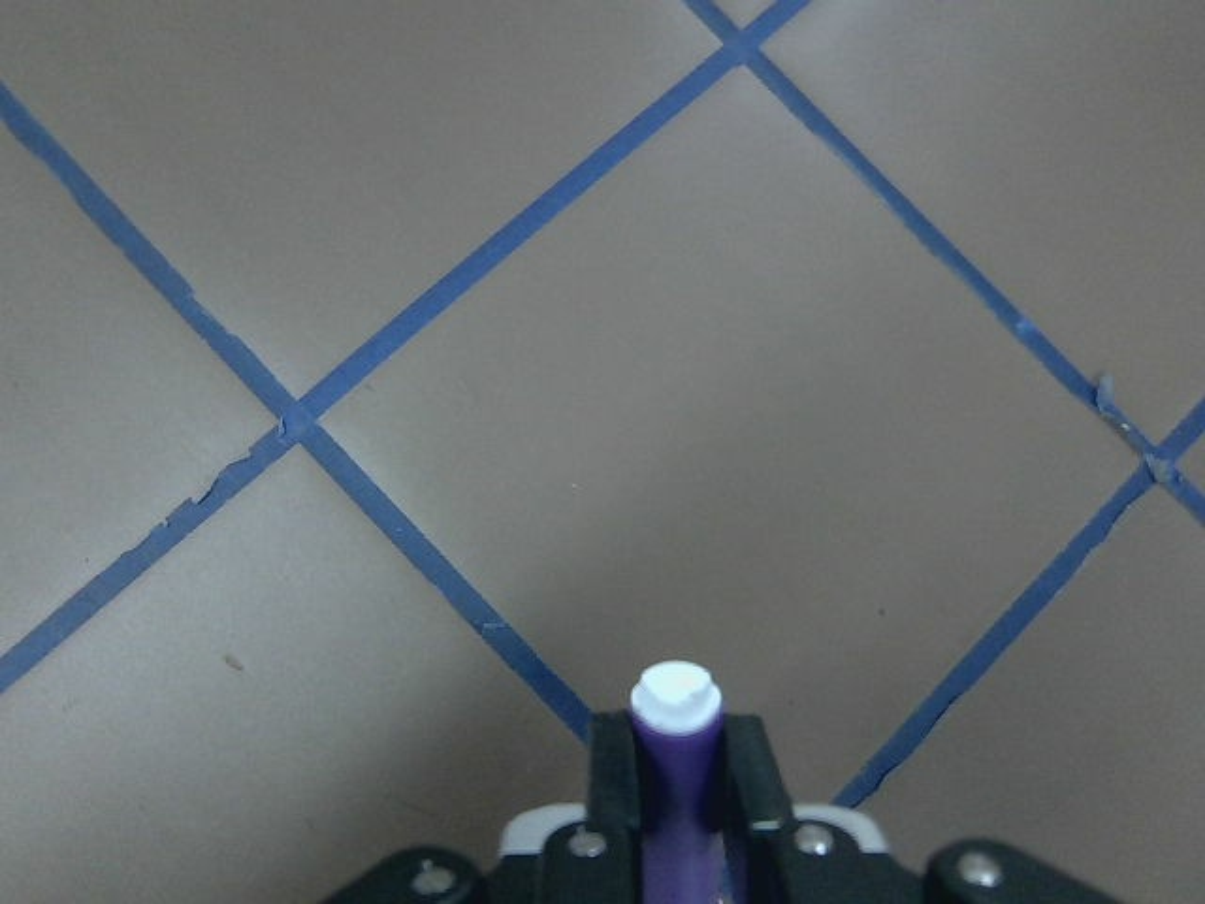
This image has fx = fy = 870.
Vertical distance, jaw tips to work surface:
16cm
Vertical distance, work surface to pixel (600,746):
18cm
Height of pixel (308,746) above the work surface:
0cm
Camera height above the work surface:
33cm
